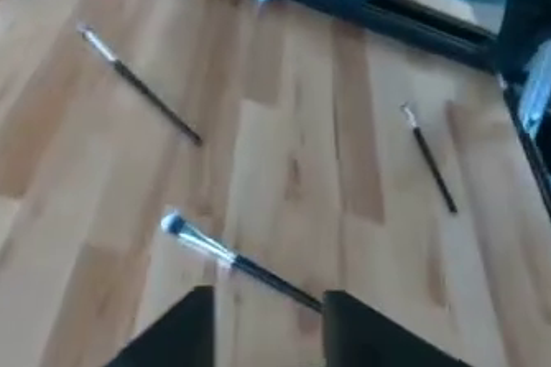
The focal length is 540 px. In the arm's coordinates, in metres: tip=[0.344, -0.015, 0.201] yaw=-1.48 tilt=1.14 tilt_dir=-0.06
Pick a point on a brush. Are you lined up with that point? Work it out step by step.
Brush: at (240, 259)
Spot straight below the gripper: below the image
Error right in the image: about 0.052 m
Error up in the image: about 0.169 m
Image right, in the arm's axes = (cos(yaw), sin(yaw)) = (cos(-1.48), sin(-1.48)) = (0.091, -0.996)
Image up, in the arm's axes = (-sin(yaw), cos(yaw)) = (0.996, 0.091)
Move = error right * image right + error up * image up = 0.052 * (0.091, -0.996) + 0.169 * (0.996, 0.091) = (0.173, -0.036) m
Target = tip + move = (0.344, -0.015) + (0.173, -0.036) = (0.517, -0.051) m
Length of the move = sqrt(0.173^2 + (-0.036)^2) = 0.177 m
Lined up (within 0.02 m)? 0.177 >= 0.02, so no
